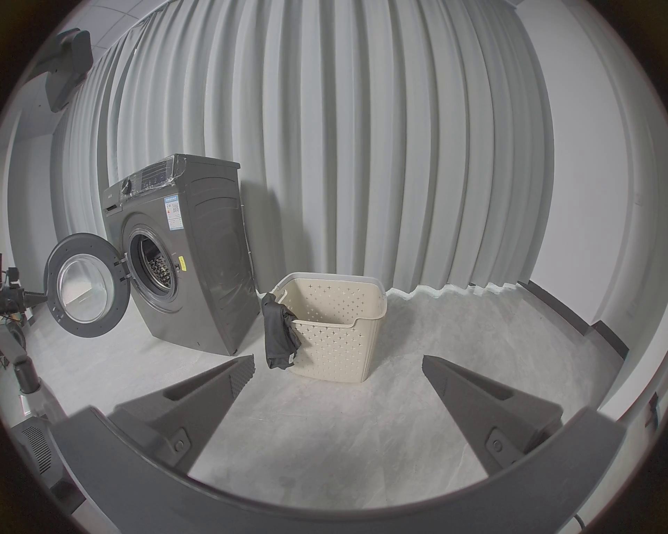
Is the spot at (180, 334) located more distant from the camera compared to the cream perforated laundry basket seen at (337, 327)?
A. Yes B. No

A

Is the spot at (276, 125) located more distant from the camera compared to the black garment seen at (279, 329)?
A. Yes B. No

A

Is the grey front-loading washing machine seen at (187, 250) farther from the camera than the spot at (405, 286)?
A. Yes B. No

B

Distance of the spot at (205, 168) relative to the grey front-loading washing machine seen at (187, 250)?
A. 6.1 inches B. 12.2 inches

B

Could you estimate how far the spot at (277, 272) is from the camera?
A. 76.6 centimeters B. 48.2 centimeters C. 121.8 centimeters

C

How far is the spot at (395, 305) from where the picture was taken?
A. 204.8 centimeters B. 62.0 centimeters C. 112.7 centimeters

C

